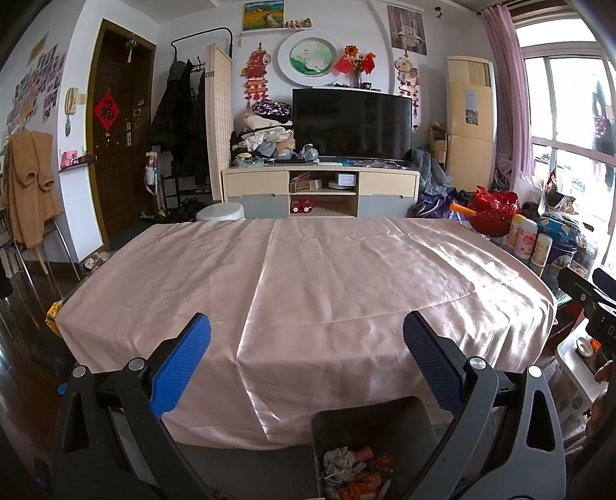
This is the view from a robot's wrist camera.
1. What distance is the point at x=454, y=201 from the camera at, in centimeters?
163.3 cm.
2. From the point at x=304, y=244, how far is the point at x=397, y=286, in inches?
9.4 in.
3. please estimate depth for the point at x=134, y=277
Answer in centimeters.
38.5 cm.
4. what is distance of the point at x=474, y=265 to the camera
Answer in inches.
16.8 in.
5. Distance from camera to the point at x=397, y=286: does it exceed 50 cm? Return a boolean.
False
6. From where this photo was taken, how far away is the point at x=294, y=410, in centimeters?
29.3 cm.
